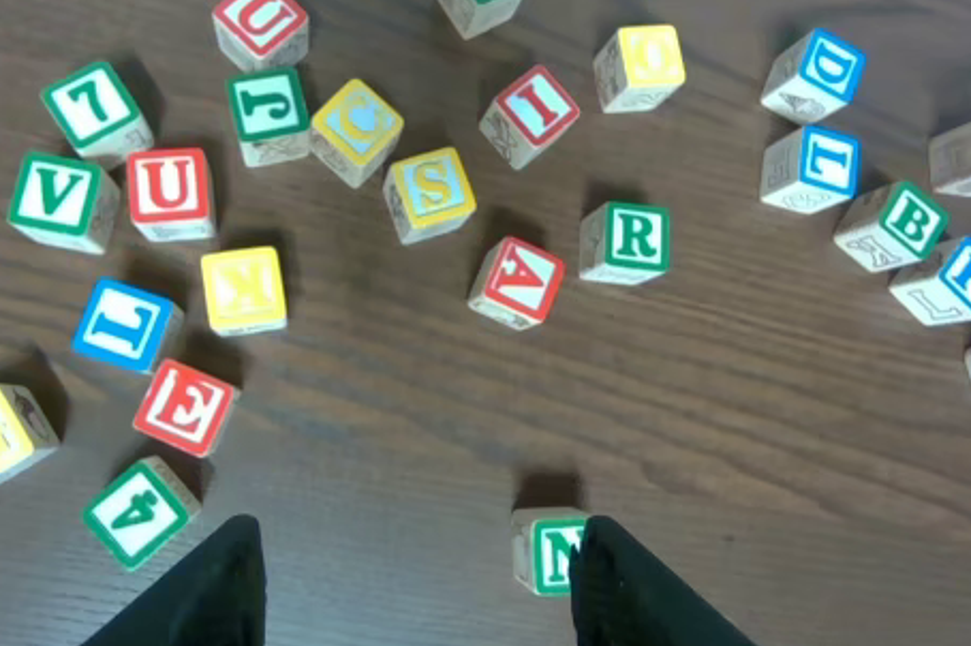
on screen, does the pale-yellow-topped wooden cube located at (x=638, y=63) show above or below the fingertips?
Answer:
above
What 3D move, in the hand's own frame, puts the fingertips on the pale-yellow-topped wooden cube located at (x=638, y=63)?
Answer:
right 10.3 cm, up 3.4 cm, forward 26.5 cm
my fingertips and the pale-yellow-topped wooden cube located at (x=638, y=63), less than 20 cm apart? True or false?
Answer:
false
